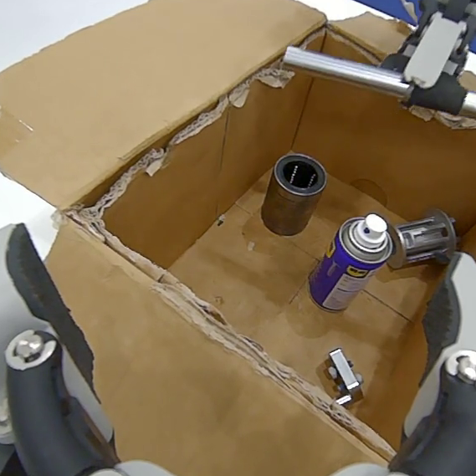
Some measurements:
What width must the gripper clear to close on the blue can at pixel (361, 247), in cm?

3.9 cm

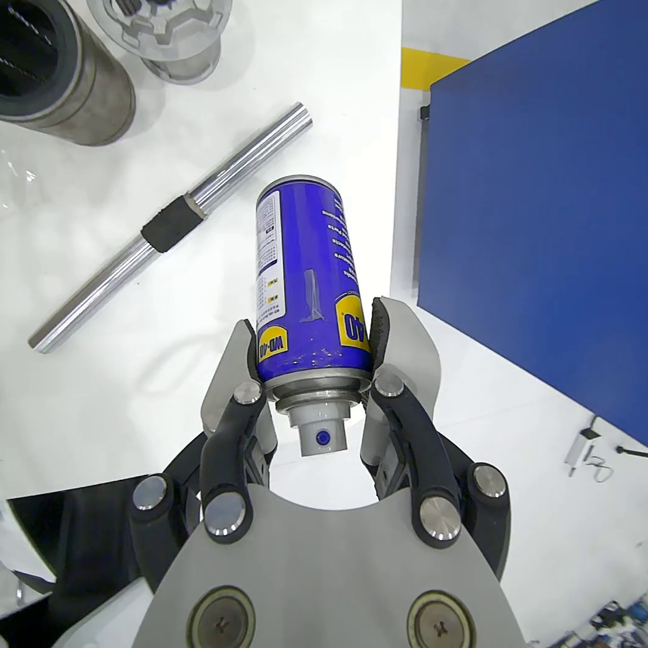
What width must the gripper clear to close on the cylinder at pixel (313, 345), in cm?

4.0 cm

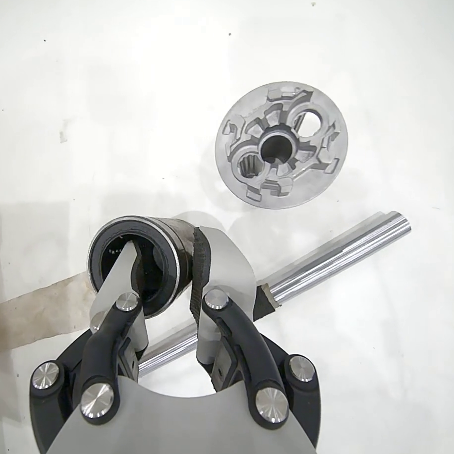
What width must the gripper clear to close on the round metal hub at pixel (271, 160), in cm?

5.5 cm

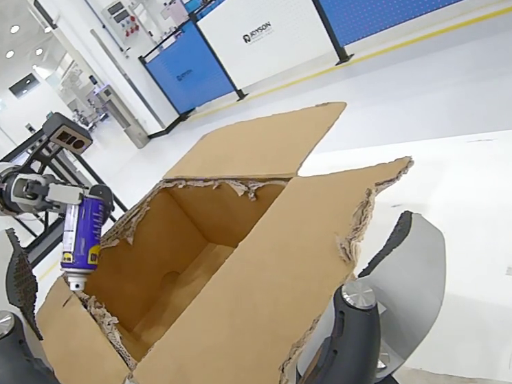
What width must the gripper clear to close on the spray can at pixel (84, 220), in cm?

4.6 cm

